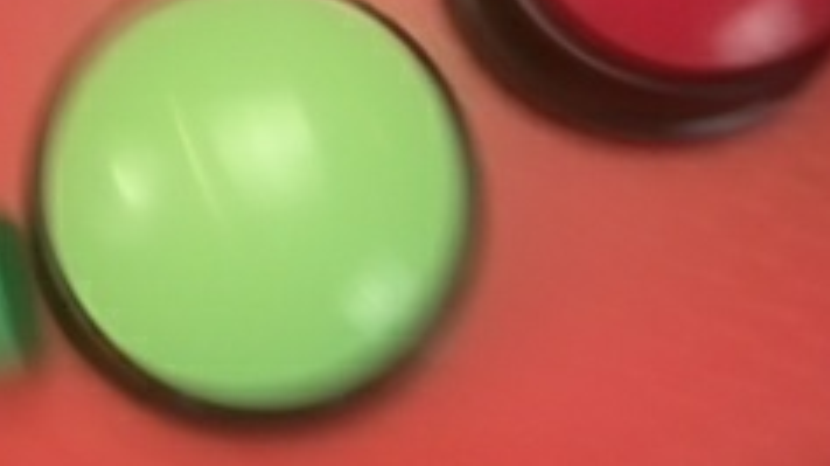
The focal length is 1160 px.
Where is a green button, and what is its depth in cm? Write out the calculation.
Pixel: (253, 159)
Edges: (40, 196), (471, 196)
Apparent span = 471 - 40 = 431 px
True span ≈ 7.4 cm
Distance from the camera = focal length × true span / apparent span = 1160 × 7.4 / 431 = 19.9 cm
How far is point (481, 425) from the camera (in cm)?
23.0
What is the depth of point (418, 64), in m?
0.20
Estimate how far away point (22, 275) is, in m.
0.21
